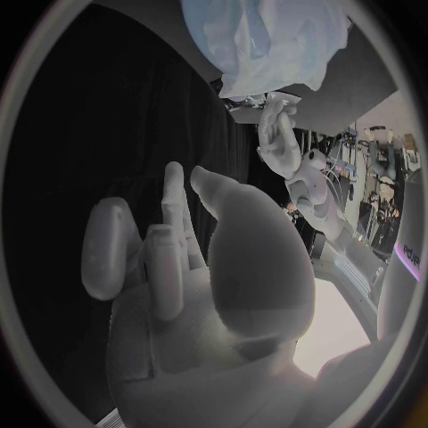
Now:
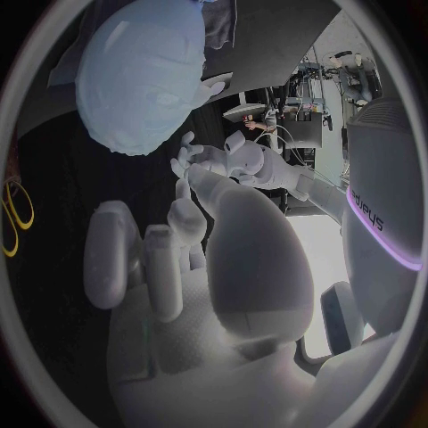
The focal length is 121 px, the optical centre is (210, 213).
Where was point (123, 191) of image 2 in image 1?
[144, 165]
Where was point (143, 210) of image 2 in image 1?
[157, 199]
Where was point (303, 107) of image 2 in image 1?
[335, 168]
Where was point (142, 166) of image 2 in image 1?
[172, 152]
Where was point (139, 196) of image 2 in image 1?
[159, 181]
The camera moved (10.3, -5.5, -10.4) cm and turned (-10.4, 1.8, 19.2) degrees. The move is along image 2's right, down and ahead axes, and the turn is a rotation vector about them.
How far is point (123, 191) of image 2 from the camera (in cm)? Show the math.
Same point in image 1: (144, 165)
Lens distortion: too large to triangulate
Depth ~ 55.9 cm
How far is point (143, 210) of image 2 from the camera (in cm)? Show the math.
Same point in image 1: (157, 199)
Lens distortion: too large to triangulate
Depth ~ 68.7 cm
